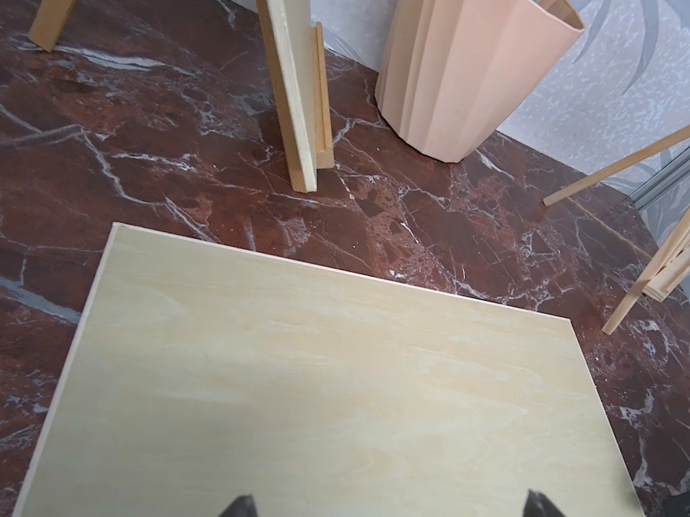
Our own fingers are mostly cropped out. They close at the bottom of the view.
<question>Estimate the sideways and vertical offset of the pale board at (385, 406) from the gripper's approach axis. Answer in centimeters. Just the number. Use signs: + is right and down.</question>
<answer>-0.2, 9.2</answer>
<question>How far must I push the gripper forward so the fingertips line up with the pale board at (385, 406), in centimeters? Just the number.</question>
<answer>14.5</answer>
